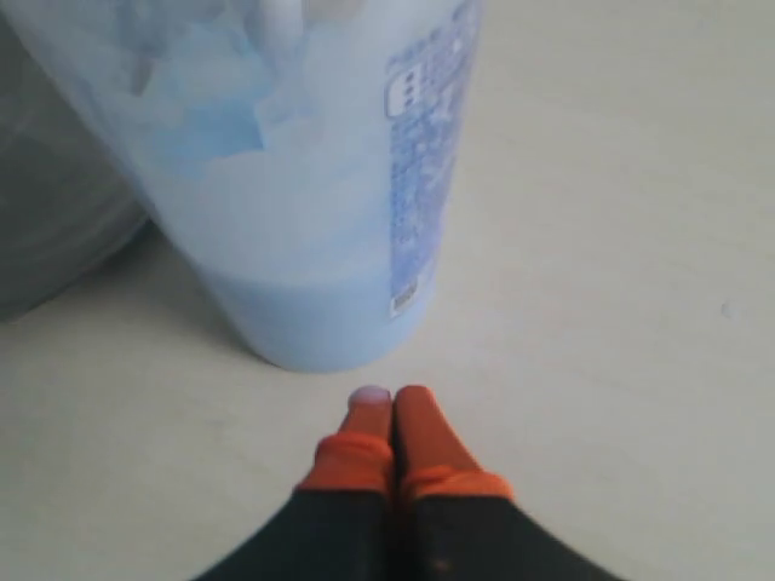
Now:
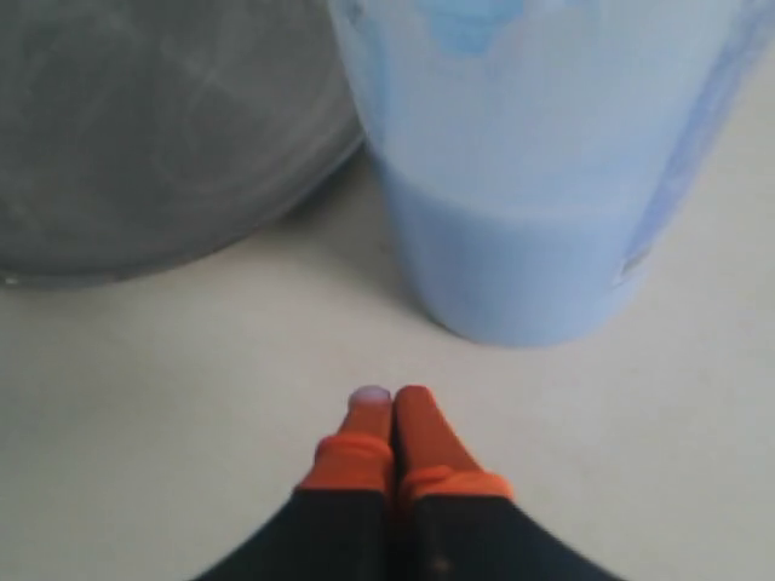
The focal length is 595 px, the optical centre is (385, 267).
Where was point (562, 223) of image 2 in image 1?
[322, 284]
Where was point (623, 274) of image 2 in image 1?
[400, 306]
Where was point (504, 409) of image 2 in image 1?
[321, 429]
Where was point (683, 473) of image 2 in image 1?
hidden
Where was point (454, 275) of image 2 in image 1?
[255, 324]
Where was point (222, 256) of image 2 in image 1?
[44, 313]
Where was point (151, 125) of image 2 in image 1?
out of view
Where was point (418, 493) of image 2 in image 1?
on the gripper
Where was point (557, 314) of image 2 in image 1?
[353, 344]
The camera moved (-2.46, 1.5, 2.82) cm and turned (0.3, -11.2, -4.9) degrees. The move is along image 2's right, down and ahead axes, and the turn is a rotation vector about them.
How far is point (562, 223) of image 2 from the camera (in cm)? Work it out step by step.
Match in image 1: (322, 284)
Lens distortion: small
Corrected for the turn = (322, 284) rotated by (-0.3, 11.2, 4.9) degrees = (437, 287)
Disparity in x = 437 − 562 = -125 px
Pixels from centre = 437 − 385 = 52 px
Depth = (focal length × move right − pixels from centre × move ahead) / disparity = (595 × (-2.46) − 52 × 2.82) / (-125) = (-1463.7 − 146.64) / (-125) = -1610.34 / (-125) = 12.9 cm
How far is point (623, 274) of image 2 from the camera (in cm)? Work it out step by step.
Match in image 1: (400, 306)
Lens distortion: small
Corrected for the turn = (400, 306) rotated by (-0.3, 11.2, 4.9) degrees = (515, 316)
Disparity in x = 515 − 623 = -108 px
Pixels from centre = 515 − 385 = 130 px
Depth = (focal length × move right − pixels from centre × move ahead) / disparity = (595 × (-2.46) − 130 × 2.82) / (-108) = (-1463.7 − 366.6) / (-108) = -1830.3 / (-108) = 16.9 cm
